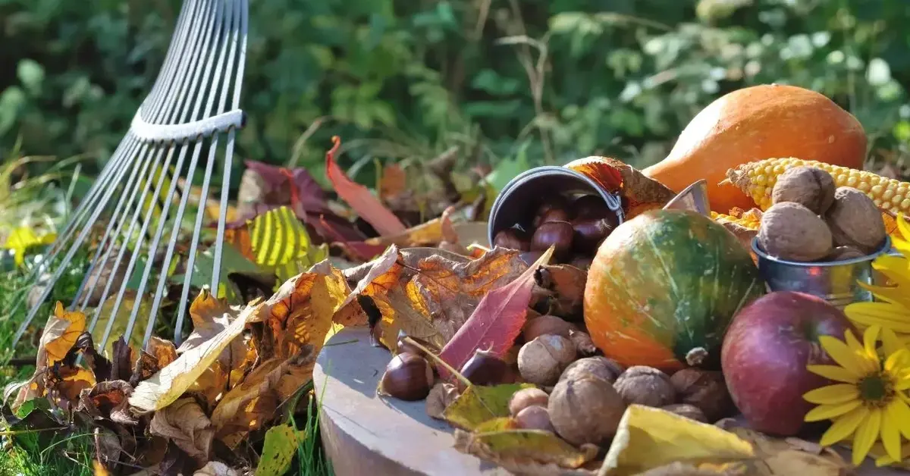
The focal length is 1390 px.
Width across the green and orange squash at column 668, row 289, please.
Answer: about 9.3 cm
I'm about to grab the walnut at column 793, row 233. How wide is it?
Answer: about 3.8 cm
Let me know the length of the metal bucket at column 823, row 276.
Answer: about 6.6 cm
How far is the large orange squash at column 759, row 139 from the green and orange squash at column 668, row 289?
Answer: about 25.5 cm
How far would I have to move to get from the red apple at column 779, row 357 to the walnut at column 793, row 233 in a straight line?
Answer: about 7.2 cm
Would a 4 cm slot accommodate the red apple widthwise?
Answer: no
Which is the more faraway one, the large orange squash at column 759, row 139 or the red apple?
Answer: the large orange squash
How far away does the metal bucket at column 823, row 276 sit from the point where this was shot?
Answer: about 72.9 cm
